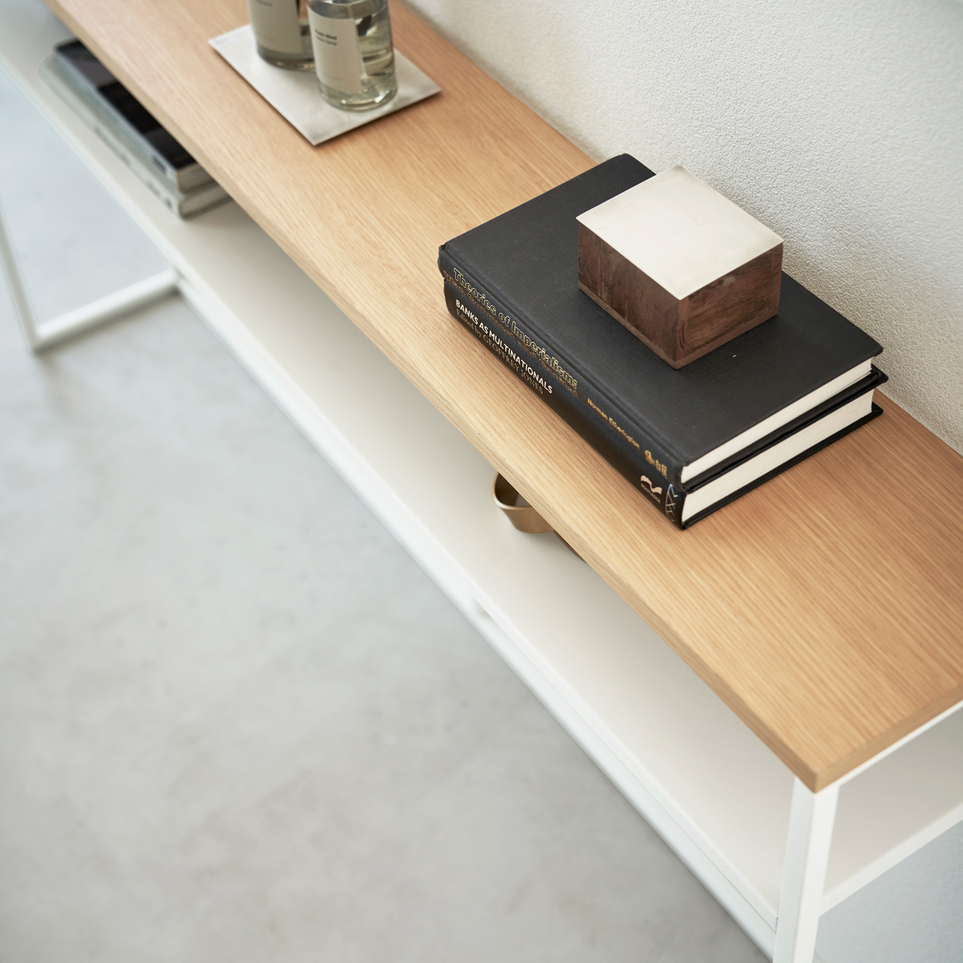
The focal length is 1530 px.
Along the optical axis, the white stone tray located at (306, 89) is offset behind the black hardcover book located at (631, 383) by 270 millimetres.
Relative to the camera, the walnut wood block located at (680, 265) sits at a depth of 874 millimetres.
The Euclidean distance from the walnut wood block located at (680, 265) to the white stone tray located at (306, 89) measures 418 millimetres.
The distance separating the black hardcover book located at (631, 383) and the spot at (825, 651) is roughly 189 millimetres.
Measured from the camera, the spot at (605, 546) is 895 millimetres away.
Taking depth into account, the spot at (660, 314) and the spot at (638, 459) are 84 millimetres apart.
